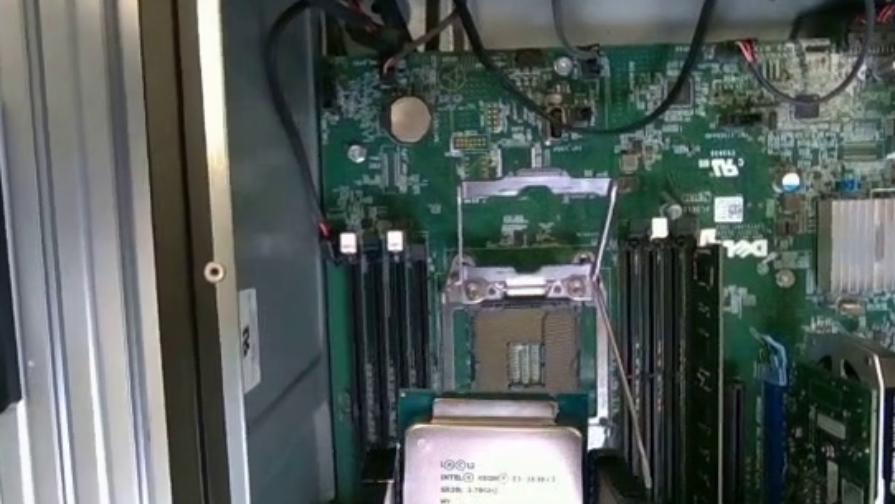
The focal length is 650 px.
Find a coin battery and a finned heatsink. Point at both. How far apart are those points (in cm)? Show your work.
Coin battery: pixel (408, 119), depth: about 29.1 cm
Finned heatsink: pixel (879, 240), depth: about 28.5 cm
Difference in the image plane: about 21.6 cm
Depth difference = 29.1 - 28.5 = 0.6 cm
Distance = sqrt(difference in the image plane^2 + depth difference^2) = sqrt(21.6^2 + 0.6^2) = 21.6 cm
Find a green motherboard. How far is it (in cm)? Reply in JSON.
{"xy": [738, 151], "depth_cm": 29.5}
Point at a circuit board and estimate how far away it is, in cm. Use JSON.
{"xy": [393, 199], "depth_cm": 29.9}
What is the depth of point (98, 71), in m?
0.321
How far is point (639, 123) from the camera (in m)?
0.282
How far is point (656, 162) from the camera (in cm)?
29.6
